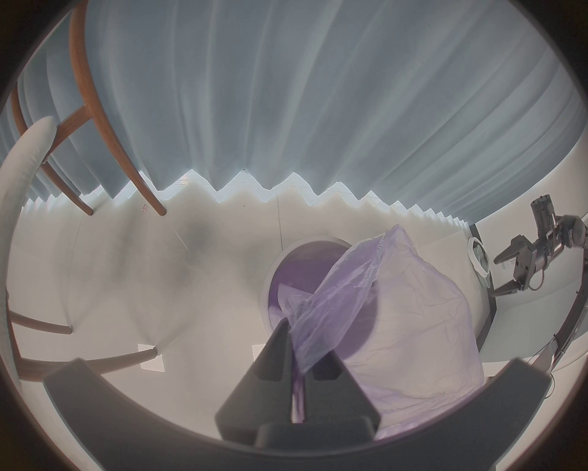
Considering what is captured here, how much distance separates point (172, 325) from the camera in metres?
0.328

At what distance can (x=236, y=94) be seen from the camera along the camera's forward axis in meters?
0.273

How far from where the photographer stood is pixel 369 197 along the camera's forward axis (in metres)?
0.777

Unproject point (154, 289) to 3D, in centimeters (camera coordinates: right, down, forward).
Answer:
(-39.9, 15.2, 34.6)

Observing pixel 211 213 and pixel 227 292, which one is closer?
pixel 227 292

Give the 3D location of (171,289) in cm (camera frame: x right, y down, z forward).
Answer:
(-34.8, 15.2, 36.4)

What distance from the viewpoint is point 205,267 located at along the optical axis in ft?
1.384

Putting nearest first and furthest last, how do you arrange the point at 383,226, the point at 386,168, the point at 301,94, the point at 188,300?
the point at 301,94
the point at 188,300
the point at 386,168
the point at 383,226

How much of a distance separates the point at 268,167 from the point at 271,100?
198 mm

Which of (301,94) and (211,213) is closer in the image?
(301,94)

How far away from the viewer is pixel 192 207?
475 millimetres

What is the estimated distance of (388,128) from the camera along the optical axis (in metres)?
0.424

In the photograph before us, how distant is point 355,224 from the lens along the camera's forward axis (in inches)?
26.19

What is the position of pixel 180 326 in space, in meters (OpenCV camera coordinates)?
(-0.309, 0.244, 0.335)

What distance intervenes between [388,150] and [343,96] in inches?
10.17

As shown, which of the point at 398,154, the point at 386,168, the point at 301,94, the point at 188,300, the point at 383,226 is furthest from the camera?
the point at 383,226

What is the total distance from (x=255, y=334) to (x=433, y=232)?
4.024ft

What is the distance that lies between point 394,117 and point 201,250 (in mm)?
739

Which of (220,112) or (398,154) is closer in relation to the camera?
(220,112)

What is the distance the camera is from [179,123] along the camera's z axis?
321mm

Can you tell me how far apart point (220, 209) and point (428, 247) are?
1.134m

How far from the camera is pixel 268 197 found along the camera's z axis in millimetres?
583

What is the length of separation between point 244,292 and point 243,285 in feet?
0.065
